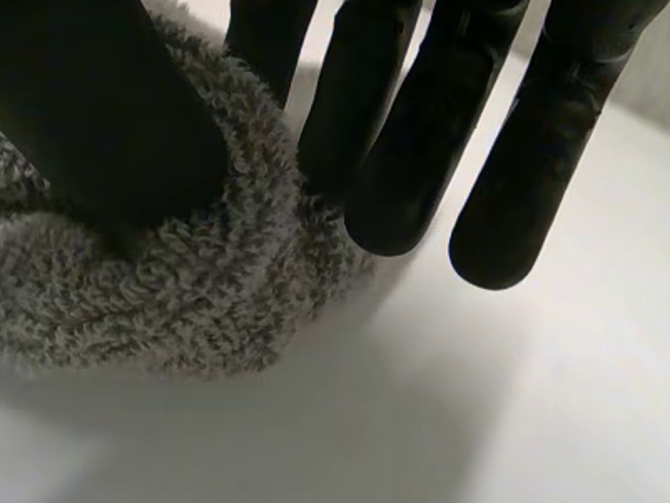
Question: What is the depth value of the point at x=622, y=94?
Answer: 653 mm

Question: In this image, is the point at x=645, y=94 over 300 mm away from the camera? Answer yes or no.
Answer: Yes

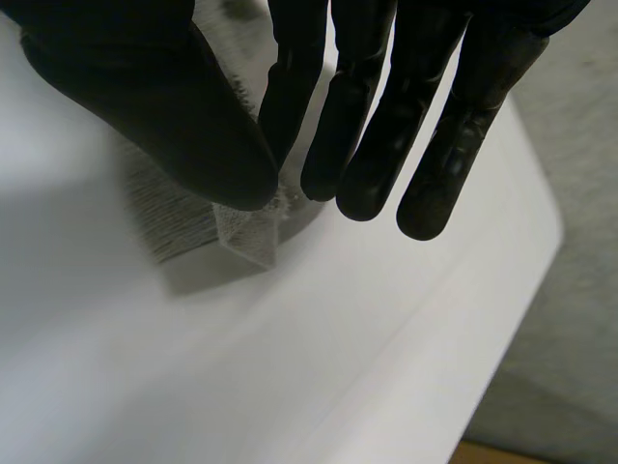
Question: What is the depth value of the point at x=543, y=125?
Answer: 596 mm

Question: In this image, is the point at x=486, y=288 over 350 mm away from the camera? Answer yes or no.
Answer: Yes

